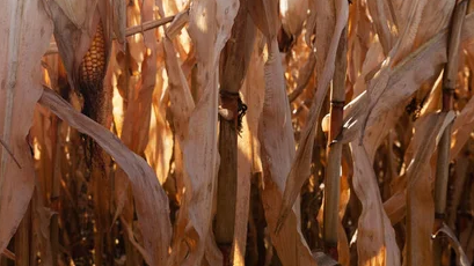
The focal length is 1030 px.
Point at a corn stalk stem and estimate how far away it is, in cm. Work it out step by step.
Pixel: (335, 152)
Endpoints: (328, 253), (344, 29)
Apparent span = sqrt((344 - 328)^2 + (253 - 29)^2) = 225 px
Actual span: about 26.4 cm
Depth = focal length * actual span / apparent span = 1030 * 26.4 / 225 = 120.9 cm
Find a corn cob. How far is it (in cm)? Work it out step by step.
Pixel: (93, 88)
Endpoints: (90, 164), (100, 21)
Apparent span = sqrt((100 - 90)^2 + (164 - 21)^2) = 143 px
Actual span: about 15.6 cm
Depth = focal length * actual span / apparent span = 1030 * 15.6 / 143 = 112.4 cm
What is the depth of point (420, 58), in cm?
126.6
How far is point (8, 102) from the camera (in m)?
1.061
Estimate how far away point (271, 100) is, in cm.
119.0
